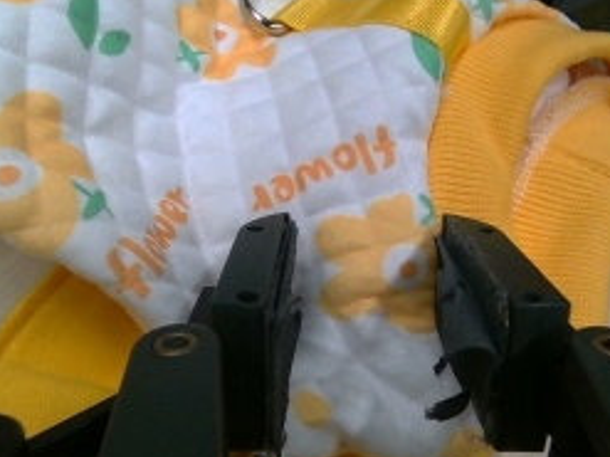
**At which pixel can you see a quilted garment, and how far away, in m?**
206,124, 0.109 m

**which of the surface at 270,38 and the surface at 309,292 does the camera see from farther away
Tell me briefly.**
Farther: the surface at 270,38

**How far back from the lens is the surface at 450,80? Tell me briefly.**
Close to 0.110 m.

